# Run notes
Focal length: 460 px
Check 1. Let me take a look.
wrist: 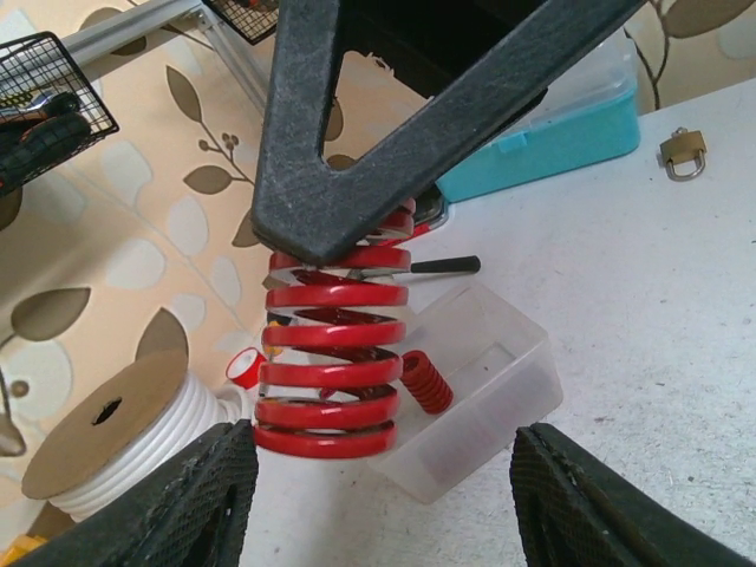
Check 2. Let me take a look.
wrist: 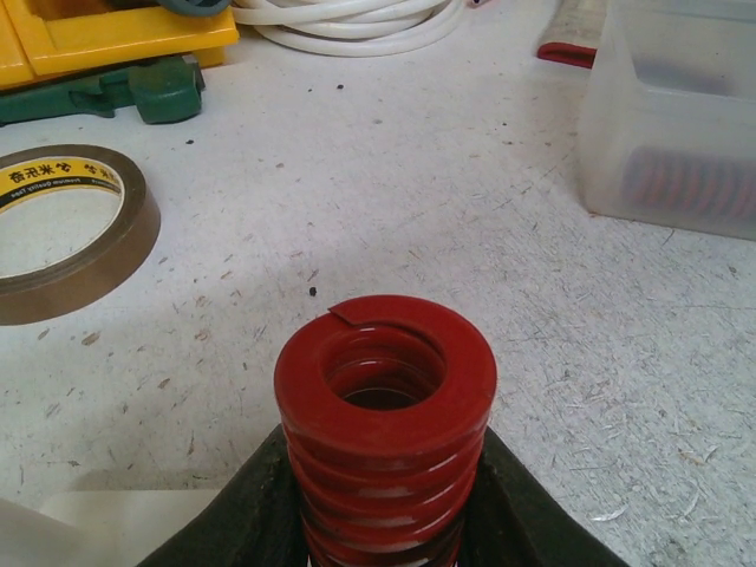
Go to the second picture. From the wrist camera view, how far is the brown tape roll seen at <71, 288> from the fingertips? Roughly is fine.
Roughly 163 mm
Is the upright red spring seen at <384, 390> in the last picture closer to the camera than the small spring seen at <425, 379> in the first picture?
Yes
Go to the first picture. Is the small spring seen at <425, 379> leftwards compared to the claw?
No
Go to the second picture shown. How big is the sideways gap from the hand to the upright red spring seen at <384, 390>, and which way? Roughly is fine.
Left: 1 mm
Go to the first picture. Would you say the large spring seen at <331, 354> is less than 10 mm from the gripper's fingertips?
No
